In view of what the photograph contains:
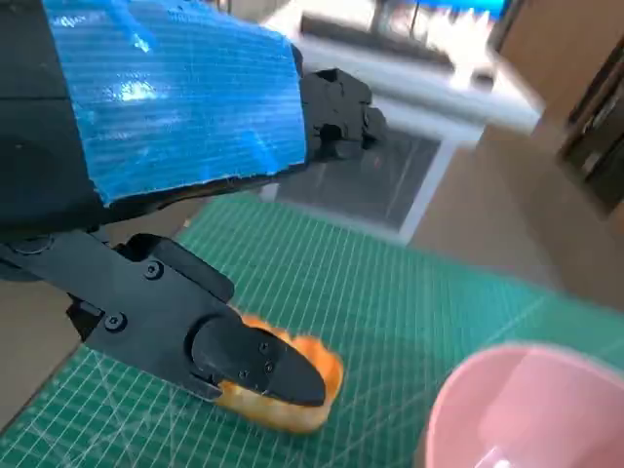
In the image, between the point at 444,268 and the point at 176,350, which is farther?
the point at 444,268

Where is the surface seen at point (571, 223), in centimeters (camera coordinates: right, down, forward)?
(132.3, -6.4, 192.0)

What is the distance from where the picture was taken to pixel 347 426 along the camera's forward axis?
10.64 inches

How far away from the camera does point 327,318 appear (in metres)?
0.34

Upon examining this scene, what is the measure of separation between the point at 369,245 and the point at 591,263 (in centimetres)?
171.7

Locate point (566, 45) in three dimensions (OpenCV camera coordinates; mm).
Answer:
(1763, -1315, 2604)

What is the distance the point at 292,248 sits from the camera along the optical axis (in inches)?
15.81

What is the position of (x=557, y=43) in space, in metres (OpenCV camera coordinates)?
(1.719, -1.347, 2.639)

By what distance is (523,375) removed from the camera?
0.24 meters

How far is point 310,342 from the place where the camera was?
27.0 centimetres

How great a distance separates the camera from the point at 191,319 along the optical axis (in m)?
0.09

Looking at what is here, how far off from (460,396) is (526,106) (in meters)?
0.76

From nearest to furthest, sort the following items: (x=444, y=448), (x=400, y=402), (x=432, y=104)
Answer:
(x=444, y=448) → (x=400, y=402) → (x=432, y=104)

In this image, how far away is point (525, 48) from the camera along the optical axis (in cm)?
277.0

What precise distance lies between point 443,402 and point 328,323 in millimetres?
153

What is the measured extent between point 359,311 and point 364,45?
68.7 centimetres

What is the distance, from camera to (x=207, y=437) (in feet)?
0.80

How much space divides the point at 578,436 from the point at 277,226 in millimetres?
309

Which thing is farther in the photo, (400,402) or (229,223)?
(229,223)

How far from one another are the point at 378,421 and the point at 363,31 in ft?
2.59

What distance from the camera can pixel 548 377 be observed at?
0.793 feet

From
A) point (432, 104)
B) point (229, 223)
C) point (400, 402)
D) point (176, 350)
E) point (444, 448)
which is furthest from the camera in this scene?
point (432, 104)

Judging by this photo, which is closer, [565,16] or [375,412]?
[375,412]
